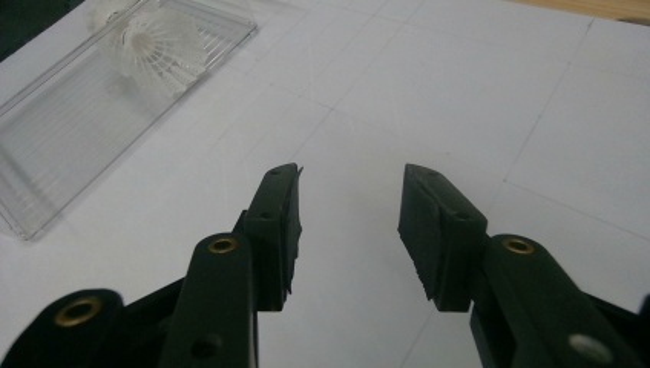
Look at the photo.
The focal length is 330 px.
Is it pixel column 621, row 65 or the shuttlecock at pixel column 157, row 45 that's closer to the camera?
Pixel column 621, row 65
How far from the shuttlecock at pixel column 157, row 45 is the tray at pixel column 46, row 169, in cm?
About 13.5 centimeters
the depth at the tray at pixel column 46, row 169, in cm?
About 26.7 centimeters
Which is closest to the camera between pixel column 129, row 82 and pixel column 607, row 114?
Pixel column 607, row 114
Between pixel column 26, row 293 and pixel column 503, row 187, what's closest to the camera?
Pixel column 503, row 187
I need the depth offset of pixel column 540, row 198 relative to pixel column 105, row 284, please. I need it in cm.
About -2.8 centimeters
